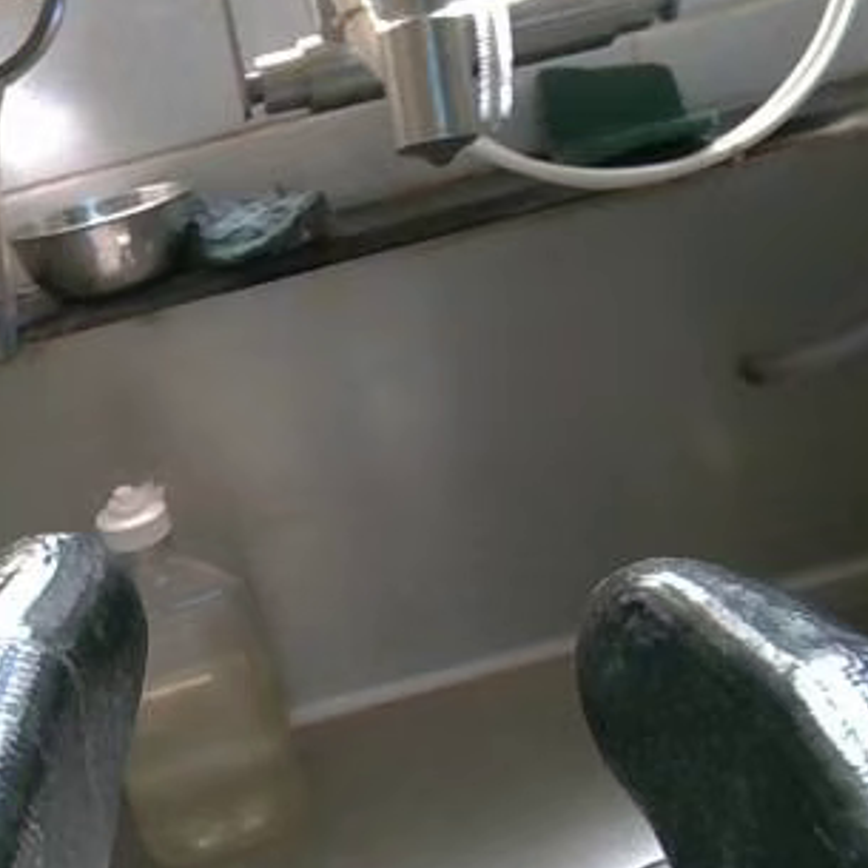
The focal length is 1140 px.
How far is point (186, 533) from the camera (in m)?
0.547
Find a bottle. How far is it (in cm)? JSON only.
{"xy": [212, 775], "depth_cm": 51.3}
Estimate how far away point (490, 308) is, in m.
0.523
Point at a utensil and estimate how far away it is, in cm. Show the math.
Pixel: (92, 249)
Endpoints: (28, 270), (190, 216)
Apparent size = sqrt((190 - 28)^2 + (270 - 216)^2) = 171 px
Real size: about 7.5 cm
Distance from the camera = focal length * real size / apparent size = 1140 * 7.5 / 171 = 50.0 cm
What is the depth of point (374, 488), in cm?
55.0
